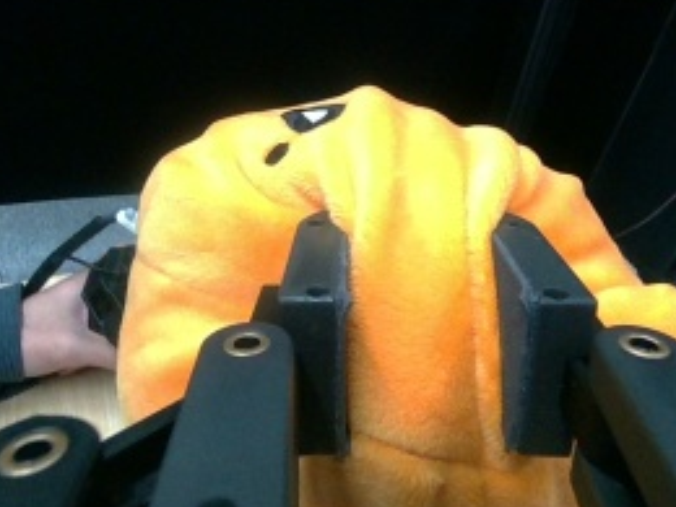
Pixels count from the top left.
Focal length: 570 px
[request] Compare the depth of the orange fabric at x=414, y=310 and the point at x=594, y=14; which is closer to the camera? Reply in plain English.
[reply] Comparing how far the orange fabric at x=414, y=310 and the point at x=594, y=14 are from the camera, the nearer is the orange fabric at x=414, y=310.
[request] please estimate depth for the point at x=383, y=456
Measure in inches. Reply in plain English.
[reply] Seen from the camera, the point at x=383, y=456 lies at a depth of 3.4 in.
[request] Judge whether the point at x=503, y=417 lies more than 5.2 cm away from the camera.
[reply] Yes.
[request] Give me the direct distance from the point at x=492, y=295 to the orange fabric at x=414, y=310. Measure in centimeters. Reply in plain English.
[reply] The distance separating the point at x=492, y=295 and the orange fabric at x=414, y=310 is roughly 1.4 cm.
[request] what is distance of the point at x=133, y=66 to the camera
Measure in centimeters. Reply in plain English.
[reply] From where the picture was taken, the point at x=133, y=66 is about 115.3 cm away.
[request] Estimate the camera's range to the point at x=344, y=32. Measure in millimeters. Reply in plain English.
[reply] From the viewpoint of this photo, the point at x=344, y=32 is 1255 mm away.
